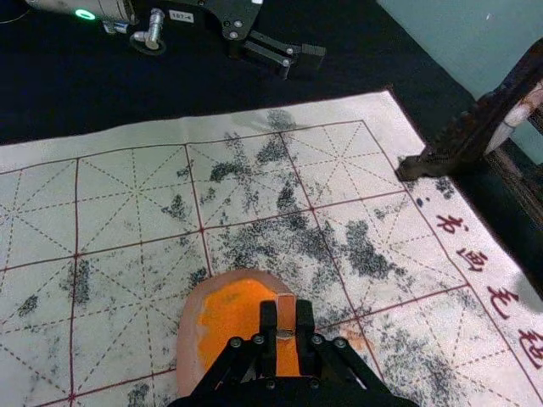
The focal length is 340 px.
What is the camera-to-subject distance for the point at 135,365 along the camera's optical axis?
8.57 inches

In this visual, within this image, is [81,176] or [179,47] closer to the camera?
[81,176]

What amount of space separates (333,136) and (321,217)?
10.4 centimetres

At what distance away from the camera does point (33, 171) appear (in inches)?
11.64

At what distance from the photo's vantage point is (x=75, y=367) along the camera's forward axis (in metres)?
0.215

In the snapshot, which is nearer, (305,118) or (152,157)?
(152,157)

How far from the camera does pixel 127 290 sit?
0.803 ft

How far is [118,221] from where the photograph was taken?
0.275 meters

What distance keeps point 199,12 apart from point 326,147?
0.169 meters

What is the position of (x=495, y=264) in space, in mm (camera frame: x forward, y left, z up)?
(276, -189, -51)

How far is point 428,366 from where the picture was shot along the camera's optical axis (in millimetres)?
228

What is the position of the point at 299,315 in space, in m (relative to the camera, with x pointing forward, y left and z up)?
(0.148, -0.013, -0.049)

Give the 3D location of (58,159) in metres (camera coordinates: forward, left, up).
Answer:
(0.305, 0.195, 0.040)

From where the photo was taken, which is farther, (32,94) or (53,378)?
(32,94)

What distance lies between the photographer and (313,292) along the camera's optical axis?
25.4 cm

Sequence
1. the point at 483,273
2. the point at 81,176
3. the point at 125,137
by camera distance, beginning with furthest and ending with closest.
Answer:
the point at 125,137, the point at 81,176, the point at 483,273

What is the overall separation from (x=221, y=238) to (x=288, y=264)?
0.058 meters

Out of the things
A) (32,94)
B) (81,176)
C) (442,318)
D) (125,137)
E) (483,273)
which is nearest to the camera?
(442,318)

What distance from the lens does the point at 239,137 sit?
0.341 m

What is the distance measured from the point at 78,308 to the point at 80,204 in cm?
9.0

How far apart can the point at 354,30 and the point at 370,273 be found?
370 mm

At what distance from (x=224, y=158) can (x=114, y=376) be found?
0.650ft

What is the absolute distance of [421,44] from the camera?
471 millimetres
